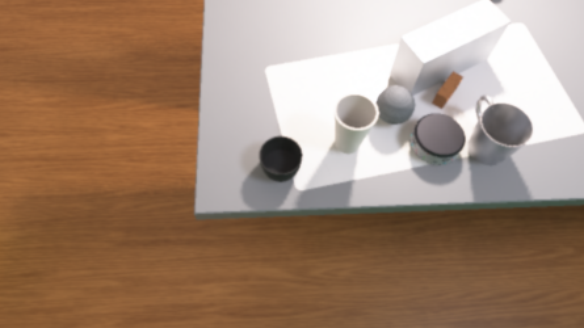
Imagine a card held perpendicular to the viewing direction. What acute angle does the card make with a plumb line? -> 64°
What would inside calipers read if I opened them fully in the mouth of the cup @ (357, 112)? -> 2.4 inches
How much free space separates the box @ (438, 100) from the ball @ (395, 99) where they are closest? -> 1.8 inches
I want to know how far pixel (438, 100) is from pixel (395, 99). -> 4.1 inches
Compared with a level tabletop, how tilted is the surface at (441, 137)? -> 0°
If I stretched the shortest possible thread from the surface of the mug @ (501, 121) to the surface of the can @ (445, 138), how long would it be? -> 0.4 inches
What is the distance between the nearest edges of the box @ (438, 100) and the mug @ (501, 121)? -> 1.7 inches
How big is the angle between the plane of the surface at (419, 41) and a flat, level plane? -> 0°
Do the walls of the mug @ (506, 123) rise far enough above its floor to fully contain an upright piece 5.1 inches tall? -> No
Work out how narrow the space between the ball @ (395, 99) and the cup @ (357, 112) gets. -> 1.5 inches
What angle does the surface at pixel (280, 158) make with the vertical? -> 89°
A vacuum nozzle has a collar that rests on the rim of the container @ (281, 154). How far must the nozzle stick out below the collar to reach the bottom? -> 1.5 inches
